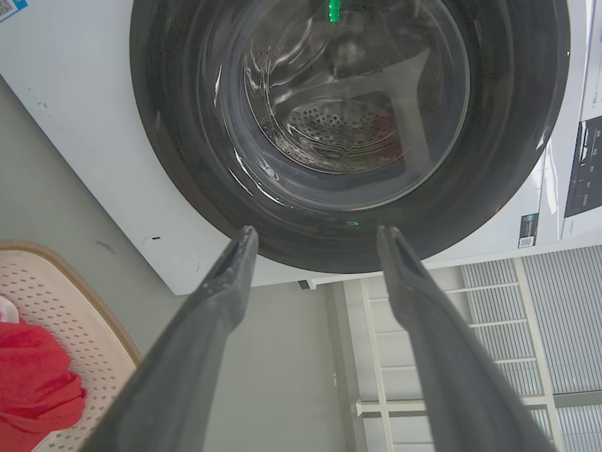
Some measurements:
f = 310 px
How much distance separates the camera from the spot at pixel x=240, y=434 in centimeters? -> 86.5 centimeters
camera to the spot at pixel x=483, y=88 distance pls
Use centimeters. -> 32.2 centimeters
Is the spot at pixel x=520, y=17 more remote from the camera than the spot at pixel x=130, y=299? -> No
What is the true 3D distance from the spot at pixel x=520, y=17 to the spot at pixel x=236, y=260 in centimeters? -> 36.2 centimeters
